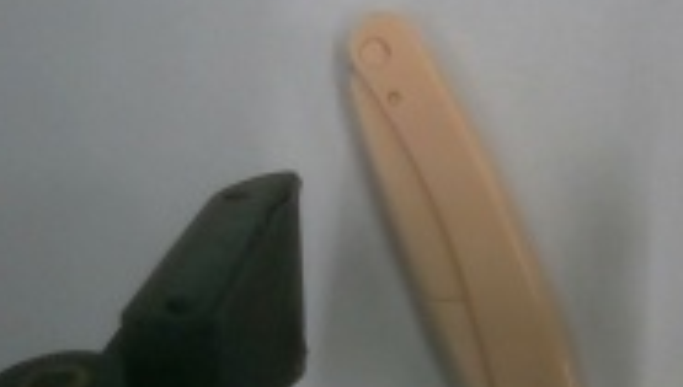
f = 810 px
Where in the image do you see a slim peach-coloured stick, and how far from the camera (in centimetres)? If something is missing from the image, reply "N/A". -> (478, 289), 11.2 cm
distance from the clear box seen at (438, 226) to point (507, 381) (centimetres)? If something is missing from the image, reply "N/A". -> N/A
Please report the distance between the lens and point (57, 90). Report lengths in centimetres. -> Close to 12.4 cm.
